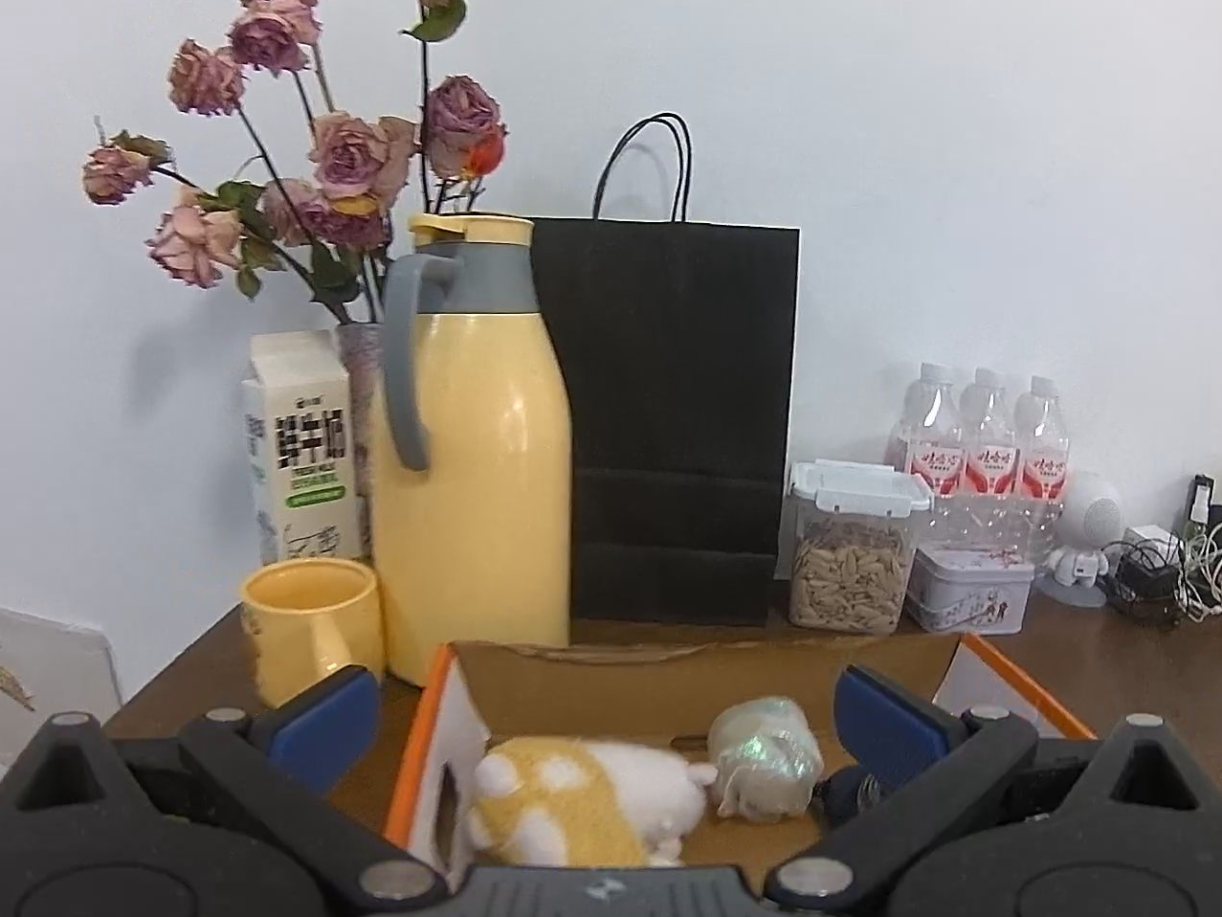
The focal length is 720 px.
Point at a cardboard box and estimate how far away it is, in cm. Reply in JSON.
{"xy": [658, 695], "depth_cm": 40.6}
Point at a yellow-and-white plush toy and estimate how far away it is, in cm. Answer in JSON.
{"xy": [552, 799], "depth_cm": 26.8}
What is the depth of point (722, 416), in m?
0.553
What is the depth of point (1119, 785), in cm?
7.0
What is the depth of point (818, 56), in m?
0.569
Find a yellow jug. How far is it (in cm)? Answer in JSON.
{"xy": [472, 414], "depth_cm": 42.1}
